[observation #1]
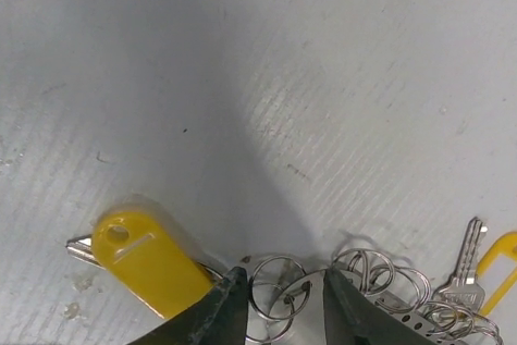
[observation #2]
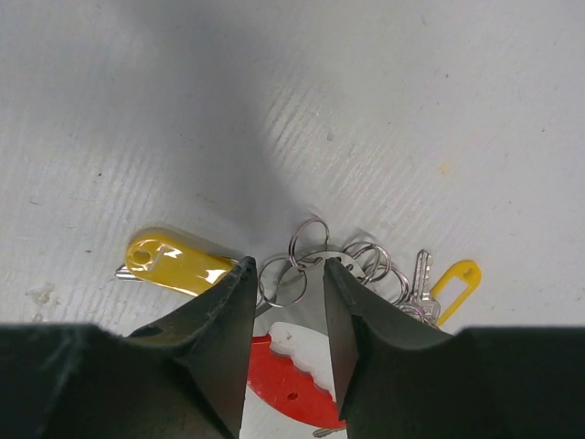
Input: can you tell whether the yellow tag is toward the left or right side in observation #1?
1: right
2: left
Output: 2: left
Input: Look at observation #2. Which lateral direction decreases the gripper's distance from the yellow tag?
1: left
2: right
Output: 2: right
